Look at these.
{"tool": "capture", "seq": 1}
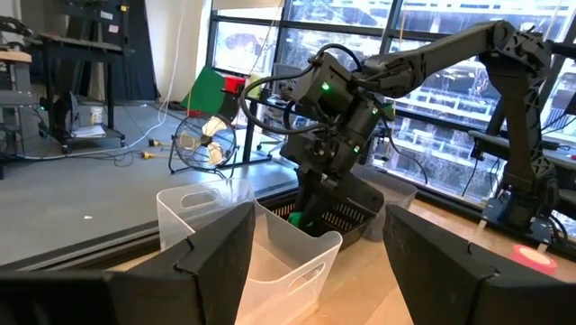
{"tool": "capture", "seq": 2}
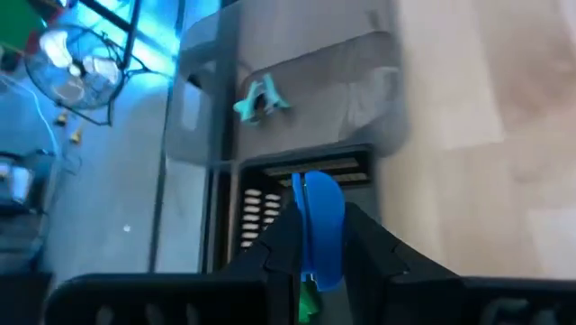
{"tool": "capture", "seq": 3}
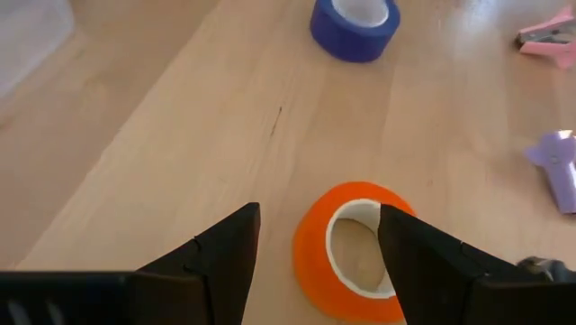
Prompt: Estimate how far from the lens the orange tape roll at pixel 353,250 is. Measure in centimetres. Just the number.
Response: 15

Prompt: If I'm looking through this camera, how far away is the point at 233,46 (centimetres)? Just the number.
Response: 19

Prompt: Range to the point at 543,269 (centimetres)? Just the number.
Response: 14

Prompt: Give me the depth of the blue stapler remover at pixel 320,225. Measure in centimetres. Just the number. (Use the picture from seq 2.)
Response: 9

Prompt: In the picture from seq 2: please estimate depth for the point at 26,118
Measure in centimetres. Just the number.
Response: 293

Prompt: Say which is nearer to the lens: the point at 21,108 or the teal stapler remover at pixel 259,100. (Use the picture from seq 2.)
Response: teal stapler remover at pixel 259,100

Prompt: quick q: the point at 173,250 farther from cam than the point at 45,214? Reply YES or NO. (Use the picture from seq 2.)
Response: NO

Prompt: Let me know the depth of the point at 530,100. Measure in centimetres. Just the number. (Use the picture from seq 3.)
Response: 24

